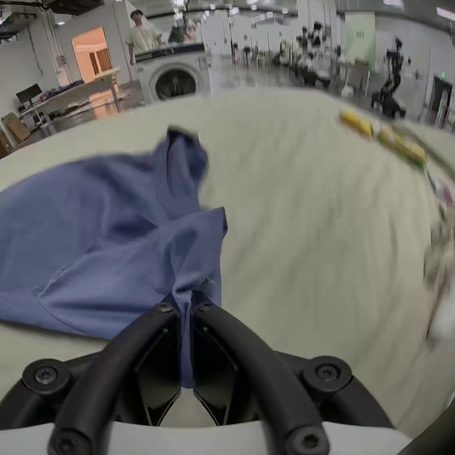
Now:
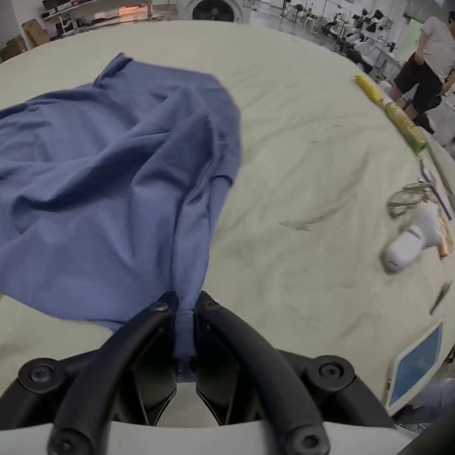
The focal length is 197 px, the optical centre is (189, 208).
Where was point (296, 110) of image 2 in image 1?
[310, 212]
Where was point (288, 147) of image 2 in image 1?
[318, 285]
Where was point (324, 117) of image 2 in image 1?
[341, 203]
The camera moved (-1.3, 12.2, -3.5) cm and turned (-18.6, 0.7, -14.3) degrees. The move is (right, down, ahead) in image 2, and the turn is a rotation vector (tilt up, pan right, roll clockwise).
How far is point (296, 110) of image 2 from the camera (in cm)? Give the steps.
Same point in image 1: (310, 212)
Lens distortion: too large to triangulate
Estimated depth ≈ 24.5 cm
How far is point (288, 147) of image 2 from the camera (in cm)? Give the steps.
Same point in image 1: (318, 285)
Lens distortion: too large to triangulate
Estimated depth ≈ 20.8 cm
